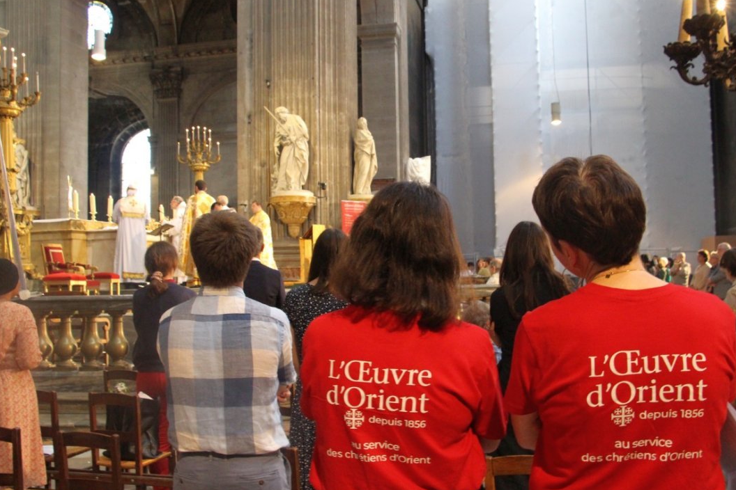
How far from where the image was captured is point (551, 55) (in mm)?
19095

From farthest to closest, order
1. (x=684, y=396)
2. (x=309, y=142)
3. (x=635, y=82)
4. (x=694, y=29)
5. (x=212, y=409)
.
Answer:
(x=635, y=82) > (x=309, y=142) > (x=694, y=29) > (x=212, y=409) > (x=684, y=396)

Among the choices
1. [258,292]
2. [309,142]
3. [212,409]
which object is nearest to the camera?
[212,409]

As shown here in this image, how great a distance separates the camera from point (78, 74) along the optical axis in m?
15.6

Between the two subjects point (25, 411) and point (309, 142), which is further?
point (309, 142)

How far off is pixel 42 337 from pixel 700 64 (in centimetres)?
1671

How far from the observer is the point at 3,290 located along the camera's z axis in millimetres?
3269

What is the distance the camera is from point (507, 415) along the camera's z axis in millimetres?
1847

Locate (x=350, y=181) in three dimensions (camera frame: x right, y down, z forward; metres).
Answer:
(-0.33, -1.24, 14.73)

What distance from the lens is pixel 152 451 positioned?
372 centimetres

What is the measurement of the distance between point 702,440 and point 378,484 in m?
0.62

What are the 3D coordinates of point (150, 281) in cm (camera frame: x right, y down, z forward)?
(-108, 18, 379)

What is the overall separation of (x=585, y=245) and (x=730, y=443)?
48cm

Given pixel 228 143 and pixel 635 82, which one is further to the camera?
pixel 228 143

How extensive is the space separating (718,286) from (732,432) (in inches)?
185

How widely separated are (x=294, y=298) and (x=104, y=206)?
27.8 metres

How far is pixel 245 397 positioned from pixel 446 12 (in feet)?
67.0

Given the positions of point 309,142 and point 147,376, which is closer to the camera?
point 147,376

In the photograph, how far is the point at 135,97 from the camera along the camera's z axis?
24.5 metres

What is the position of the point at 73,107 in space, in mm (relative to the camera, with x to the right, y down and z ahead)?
(-5930, -2772, 15311)

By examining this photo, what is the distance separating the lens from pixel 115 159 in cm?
2924

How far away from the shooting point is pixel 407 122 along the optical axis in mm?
20093

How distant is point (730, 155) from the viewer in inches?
708
